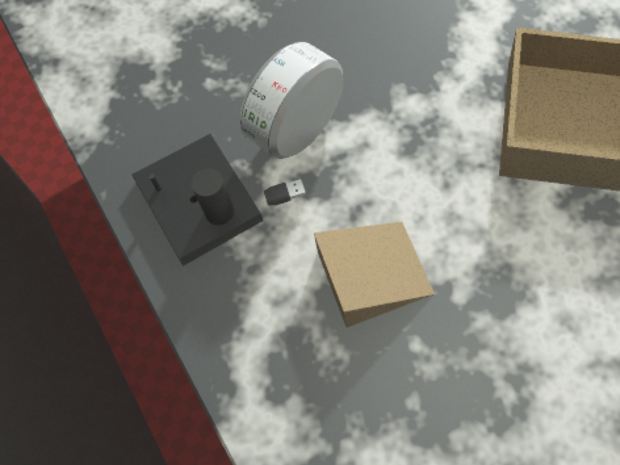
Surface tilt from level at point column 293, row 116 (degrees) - 90°
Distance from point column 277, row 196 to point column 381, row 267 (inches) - 3.8 inches
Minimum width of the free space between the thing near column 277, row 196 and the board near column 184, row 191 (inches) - 0.3 inches
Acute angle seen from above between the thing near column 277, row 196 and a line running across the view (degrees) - 17°
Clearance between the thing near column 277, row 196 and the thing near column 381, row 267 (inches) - 1.8 inches
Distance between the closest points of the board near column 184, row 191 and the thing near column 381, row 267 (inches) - 1.9 inches
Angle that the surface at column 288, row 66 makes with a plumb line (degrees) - 88°
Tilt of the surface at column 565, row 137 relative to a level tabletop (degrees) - 0°
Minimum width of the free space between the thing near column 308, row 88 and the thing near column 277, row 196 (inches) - 0.7 inches
